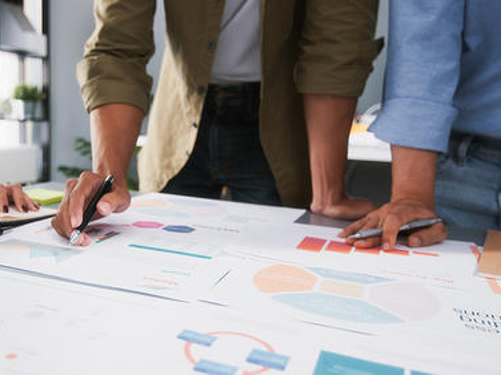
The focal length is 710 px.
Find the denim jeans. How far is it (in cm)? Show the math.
Location: (228, 150)
Endpoints: (220, 197), (235, 85)
Size in pixels = sqrt((235 - 220)^2 + (197 - 85)^2) = 113 px
Real size ≈ 22.9 cm
Depth = focal length * real size / size in pixels = 710 * 22.9 / 113 = 143.9 cm
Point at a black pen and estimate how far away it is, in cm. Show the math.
Location: (401, 228)
Endpoints: (348, 237), (441, 220)
Size in pixels = sqrt((441 - 348)^2 + (237 - 220)^2) = 95 px
Real size ≈ 13.2 cm
Depth = focal length * real size / size in pixels = 710 * 13.2 / 95 = 98.7 cm
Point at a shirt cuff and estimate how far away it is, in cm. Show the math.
Location: (415, 124)
Endpoints: (375, 121), (451, 126)
Size in pixels = sqrt((451 - 375)^2 + (126 - 121)^2) = 76 px
Real size ≈ 11.9 cm
Depth = focal length * real size / size in pixels = 710 * 11.9 / 76 = 111.2 cm
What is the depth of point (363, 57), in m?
1.302
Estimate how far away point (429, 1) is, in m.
1.109
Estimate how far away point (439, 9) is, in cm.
110.0
